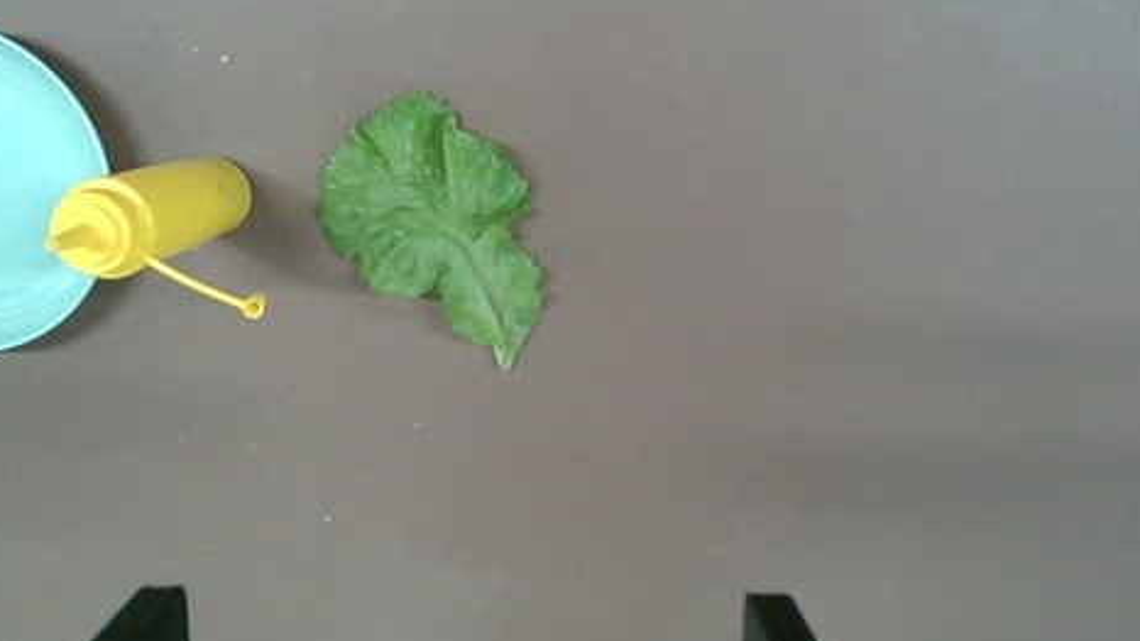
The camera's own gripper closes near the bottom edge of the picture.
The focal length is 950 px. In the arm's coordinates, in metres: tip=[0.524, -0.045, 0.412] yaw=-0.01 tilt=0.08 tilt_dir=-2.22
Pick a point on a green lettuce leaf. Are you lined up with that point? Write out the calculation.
Green lettuce leaf: at (424, 199)
Where the gripper would land: (545, 246)
Gap right in the picture ≈ -0.070 m
Gap up in the picture ≈ 0.030 m
Picture right, in the arm's axes = (cos(yaw), sin(yaw)) = (cos(-0.01), sin(-0.01)) = (1.000, -0.010)
Picture up, in the arm's axes = (-sin(yaw), cos(yaw)) = (0.010, 1.000)
Move = gap right × picture right + gap up × picture up = -0.070 × (1.000, -0.010) + 0.030 × (0.010, 1.000) = (-0.070, 0.031) m
New position = tip + move = (0.524, -0.045) + (-0.070, 0.031) = (0.454, -0.014) m
Length of the move = √((-0.070)² + 0.031²) = 0.077 m
Lined up (within 0.02 m)? 0.077 ≥ 0.02, so no
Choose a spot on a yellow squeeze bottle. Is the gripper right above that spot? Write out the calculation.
Yellow squeeze bottle: at (121, 223)
Where the gripper would land: (545, 246)
Gap right in the picture ≈ -0.187 m
Gap up in the picture ≈ 0.035 m
Picture right, in the arm's axes = (cos(yaw), sin(yaw)) = (cos(-0.01), sin(-0.01)) = (1.000, -0.010)
Picture up, in the arm's axes = (-sin(yaw), cos(yaw)) = (0.010, 1.000)
Move = gap right × picture right + gap up × picture up = -0.187 × (1.000, -0.010) + 0.035 × (0.010, 1.000) = (-0.187, 0.037) m
New position = tip + move = (0.524, -0.045) + (-0.187, 0.037) = (0.337, -0.008) m
Length of the move = √((-0.187)² + 0.037²) = 0.191 m
Lined up (within 0.02 m)? 0.191 ≥ 0.02, so no
